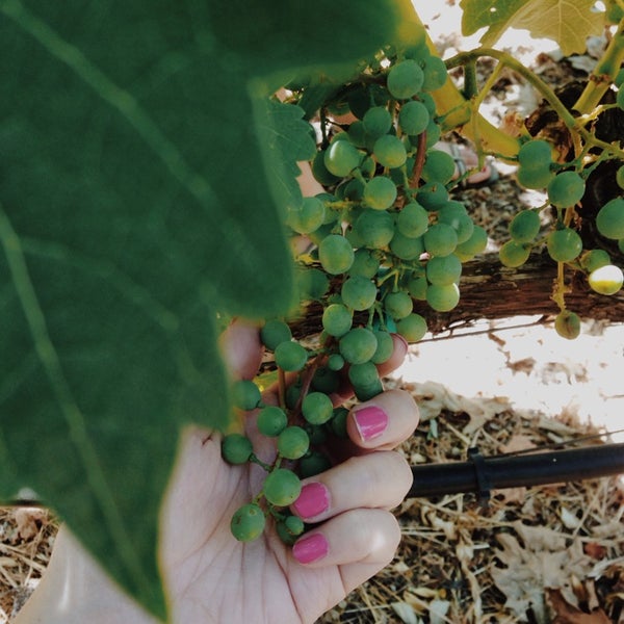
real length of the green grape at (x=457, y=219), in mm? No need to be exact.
approximately 13mm
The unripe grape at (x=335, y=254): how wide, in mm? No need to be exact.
approximately 13mm
